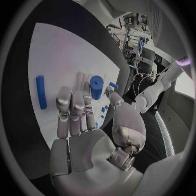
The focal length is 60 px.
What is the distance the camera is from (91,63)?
0.474 feet

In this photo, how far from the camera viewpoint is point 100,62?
0.165m

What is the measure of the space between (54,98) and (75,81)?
0.201 feet

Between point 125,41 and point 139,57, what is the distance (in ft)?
1.379

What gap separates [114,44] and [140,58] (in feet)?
3.713

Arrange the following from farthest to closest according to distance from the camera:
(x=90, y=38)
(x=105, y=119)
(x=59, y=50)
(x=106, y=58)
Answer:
(x=105, y=119), (x=106, y=58), (x=90, y=38), (x=59, y=50)

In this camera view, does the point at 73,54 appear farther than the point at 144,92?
No

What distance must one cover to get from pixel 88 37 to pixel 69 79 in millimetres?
98

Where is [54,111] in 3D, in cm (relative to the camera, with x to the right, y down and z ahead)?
(-10.5, 2.9, 11.3)

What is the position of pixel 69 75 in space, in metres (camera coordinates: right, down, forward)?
(-0.062, -0.041, 0.112)

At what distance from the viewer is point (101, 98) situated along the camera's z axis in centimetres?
24.2

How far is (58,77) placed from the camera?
9.6cm

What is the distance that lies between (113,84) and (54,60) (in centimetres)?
21.6

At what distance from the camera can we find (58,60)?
0.083m

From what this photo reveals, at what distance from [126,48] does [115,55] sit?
1204mm

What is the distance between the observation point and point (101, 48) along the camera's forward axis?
14.7 cm

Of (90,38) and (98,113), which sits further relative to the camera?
(98,113)

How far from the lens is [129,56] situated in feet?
3.497

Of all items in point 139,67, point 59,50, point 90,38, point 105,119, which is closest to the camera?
point 59,50

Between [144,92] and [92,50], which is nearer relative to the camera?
[92,50]

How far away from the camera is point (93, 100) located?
20.3 centimetres

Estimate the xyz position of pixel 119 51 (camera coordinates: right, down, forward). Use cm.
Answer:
(11.9, -18.8, 23.1)

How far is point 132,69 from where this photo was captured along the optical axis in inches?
43.91
